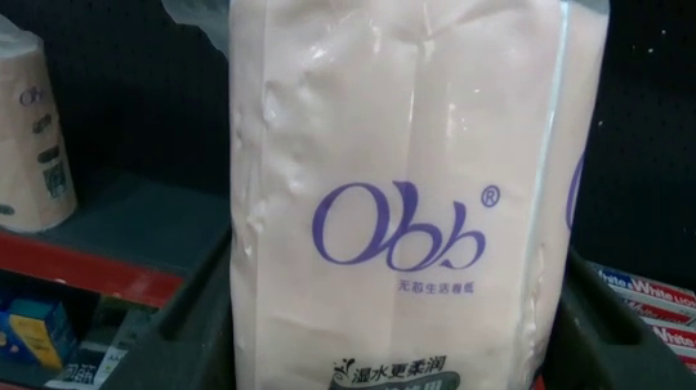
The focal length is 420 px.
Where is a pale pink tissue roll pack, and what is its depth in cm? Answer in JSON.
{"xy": [411, 103], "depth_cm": 6.7}
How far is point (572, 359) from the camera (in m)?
0.085
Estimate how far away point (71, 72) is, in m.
0.593
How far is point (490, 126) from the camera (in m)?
0.070
